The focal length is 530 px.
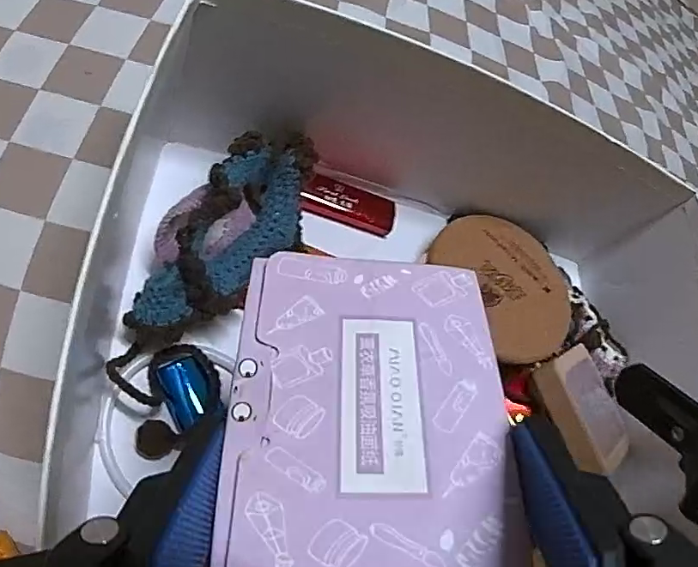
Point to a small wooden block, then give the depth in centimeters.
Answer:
(579, 412), 25.9 centimeters

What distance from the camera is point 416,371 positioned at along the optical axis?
12.5 cm

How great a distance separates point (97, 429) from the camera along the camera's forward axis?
20.6 centimetres

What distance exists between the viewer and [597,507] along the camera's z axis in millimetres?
79

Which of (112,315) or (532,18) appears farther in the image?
(532,18)

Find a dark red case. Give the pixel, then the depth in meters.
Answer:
(348,205), 0.293 meters

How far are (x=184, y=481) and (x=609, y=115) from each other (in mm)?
527

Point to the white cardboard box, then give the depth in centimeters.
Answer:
(442, 80), 22.4 centimeters

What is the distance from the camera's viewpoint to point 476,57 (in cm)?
40.4

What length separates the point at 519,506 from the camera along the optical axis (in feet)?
0.33

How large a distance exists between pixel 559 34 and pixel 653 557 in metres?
0.56

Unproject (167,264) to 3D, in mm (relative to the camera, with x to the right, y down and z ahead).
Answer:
(-80, -8, 223)

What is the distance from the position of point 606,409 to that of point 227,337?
0.22m

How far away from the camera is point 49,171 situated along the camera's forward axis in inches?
9.38

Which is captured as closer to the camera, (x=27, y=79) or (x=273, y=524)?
(x=273, y=524)

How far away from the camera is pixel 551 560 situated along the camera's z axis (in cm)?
8.2

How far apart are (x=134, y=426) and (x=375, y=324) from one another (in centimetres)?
14.2

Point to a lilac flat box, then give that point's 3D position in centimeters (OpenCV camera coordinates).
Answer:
(364, 433), at (0.3, 3.3, 11.3)

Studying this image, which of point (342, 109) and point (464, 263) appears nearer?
point (342, 109)

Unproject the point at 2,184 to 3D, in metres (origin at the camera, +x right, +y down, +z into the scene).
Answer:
(-0.178, -0.051, 0.224)

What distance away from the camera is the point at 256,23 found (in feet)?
0.65

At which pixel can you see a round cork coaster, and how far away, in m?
[498, 283], 0.296 m
